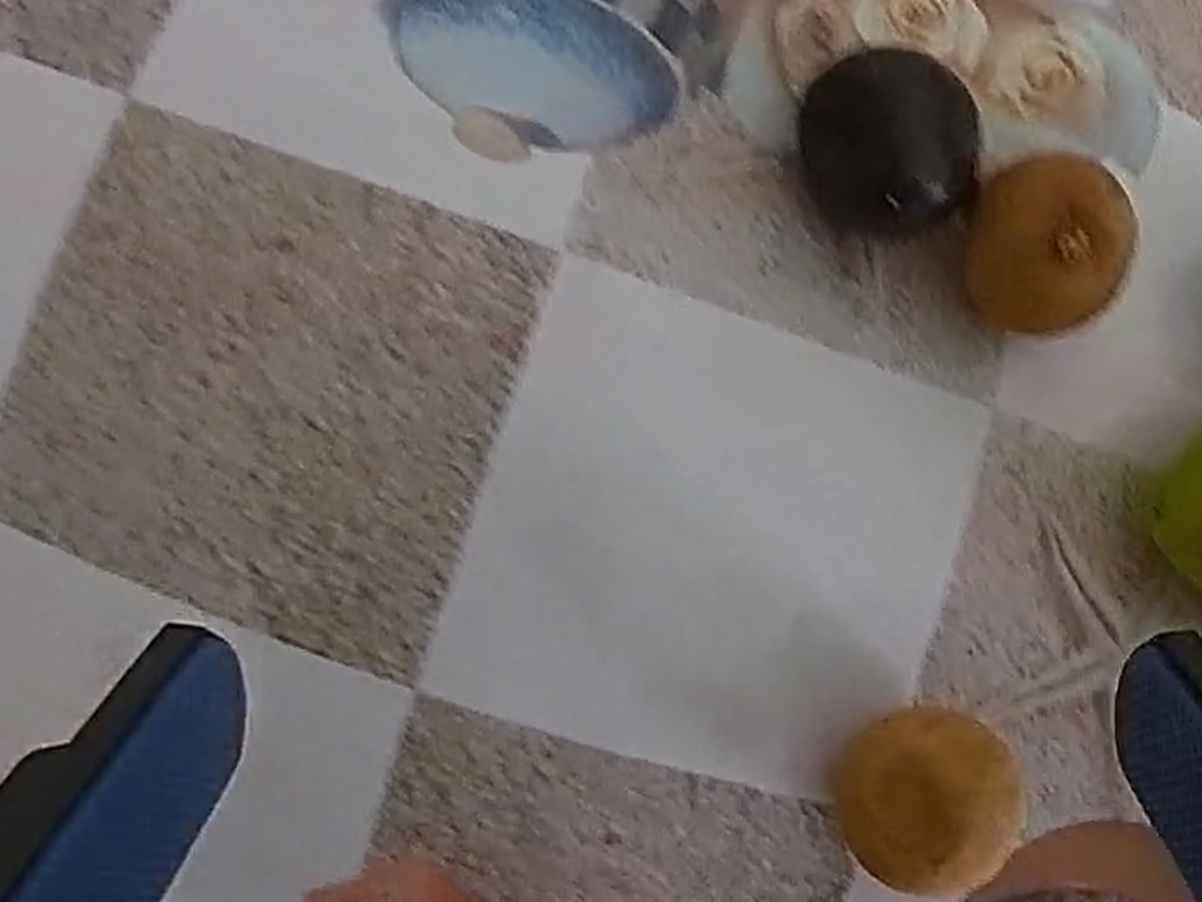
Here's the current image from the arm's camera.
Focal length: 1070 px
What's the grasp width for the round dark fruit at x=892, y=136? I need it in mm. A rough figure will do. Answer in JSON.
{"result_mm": 25}
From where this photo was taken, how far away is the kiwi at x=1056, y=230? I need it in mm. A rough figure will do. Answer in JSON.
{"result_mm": 135}
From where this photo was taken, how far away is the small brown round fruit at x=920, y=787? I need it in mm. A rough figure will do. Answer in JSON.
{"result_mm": 121}
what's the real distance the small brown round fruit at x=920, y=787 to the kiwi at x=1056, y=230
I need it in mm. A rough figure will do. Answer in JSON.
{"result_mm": 74}
